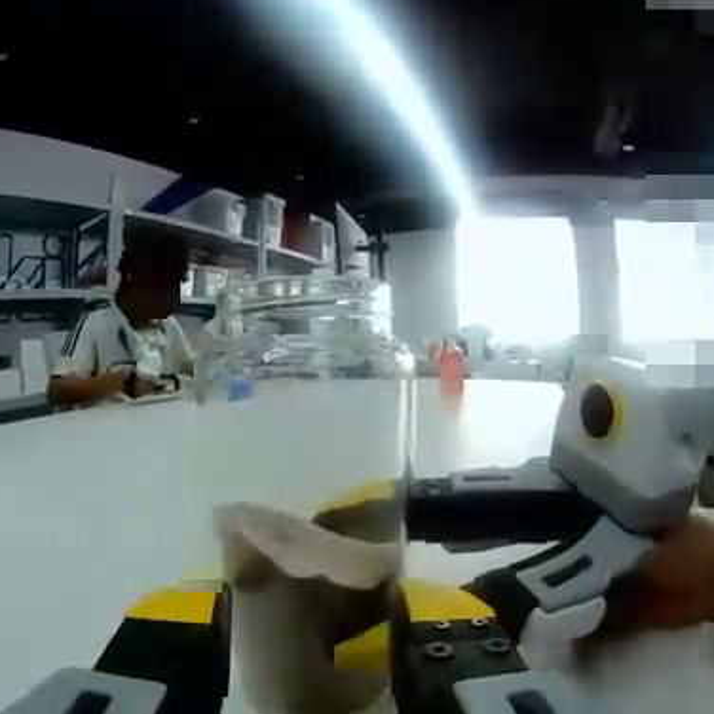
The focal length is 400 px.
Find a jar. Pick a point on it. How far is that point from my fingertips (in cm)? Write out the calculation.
Where the fingertips would meet: at (316, 554), depth ≈ 12.4 cm
Jar: at (302, 390), depth ≈ 9.6 cm
Ahead = object depth - fingertip depth = 9.6 - 12.4 = -2.8 cm
Right of the fingertips ≈ -0.3 cm
Down from the fingertips ≈ -5.3 cm
Distance = √(ahead² + right² + down²) = √((-2.8)² + (-0.3)² + (-5.3)²) = 6.0 cm
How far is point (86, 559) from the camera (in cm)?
24.8
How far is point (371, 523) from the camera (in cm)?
10.6
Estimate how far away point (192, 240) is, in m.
2.987
